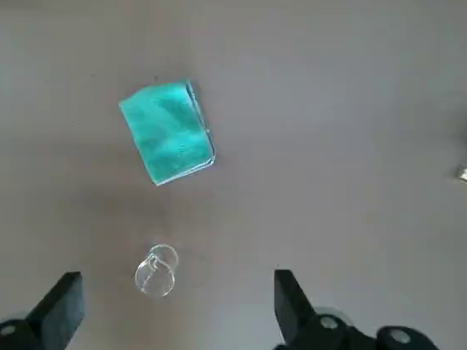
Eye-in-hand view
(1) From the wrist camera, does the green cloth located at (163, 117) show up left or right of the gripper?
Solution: left
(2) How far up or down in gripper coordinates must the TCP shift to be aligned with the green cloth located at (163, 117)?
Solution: up by 3.1 in
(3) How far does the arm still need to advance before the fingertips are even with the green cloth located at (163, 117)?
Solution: 14.2 in
